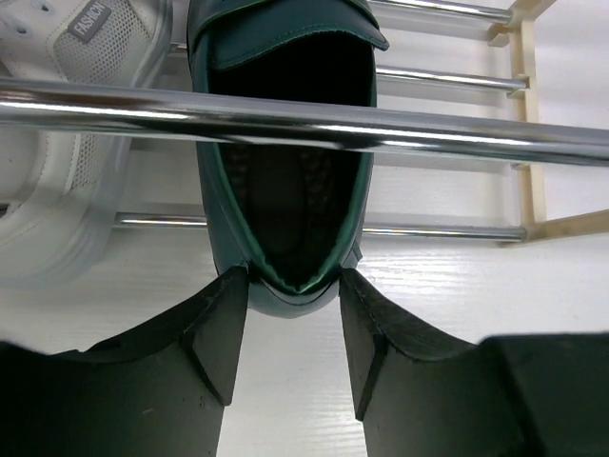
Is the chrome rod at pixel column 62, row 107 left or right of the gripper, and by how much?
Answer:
Should be 4.2 centimetres left.
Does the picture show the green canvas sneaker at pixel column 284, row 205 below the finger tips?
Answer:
No.
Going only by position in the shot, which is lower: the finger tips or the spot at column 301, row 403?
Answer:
In the shot, the spot at column 301, row 403 appears lower than the finger tips.
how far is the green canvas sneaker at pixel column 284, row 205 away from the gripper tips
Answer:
roughly 6.0 centimetres
